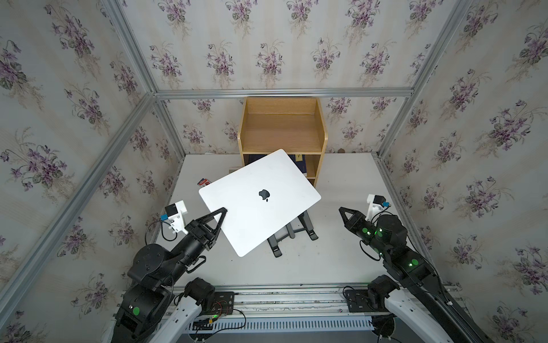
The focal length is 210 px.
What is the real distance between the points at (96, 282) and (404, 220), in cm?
122.8
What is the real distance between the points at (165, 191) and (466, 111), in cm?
135.3
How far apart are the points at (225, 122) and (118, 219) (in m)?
0.640
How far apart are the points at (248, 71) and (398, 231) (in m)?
0.836
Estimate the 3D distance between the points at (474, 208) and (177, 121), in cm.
133.3
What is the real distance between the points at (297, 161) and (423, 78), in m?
0.650
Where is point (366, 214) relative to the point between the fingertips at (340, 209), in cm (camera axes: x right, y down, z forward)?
5.0, 0.0, -9.5
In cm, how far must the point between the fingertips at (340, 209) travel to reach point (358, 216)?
11.0
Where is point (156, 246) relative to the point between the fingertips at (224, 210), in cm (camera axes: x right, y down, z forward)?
-9.6, 4.4, -15.0
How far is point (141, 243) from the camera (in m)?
0.879
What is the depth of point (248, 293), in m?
0.774
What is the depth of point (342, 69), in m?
0.918
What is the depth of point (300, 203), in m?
0.641
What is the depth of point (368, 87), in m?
0.986
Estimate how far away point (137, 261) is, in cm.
39.2
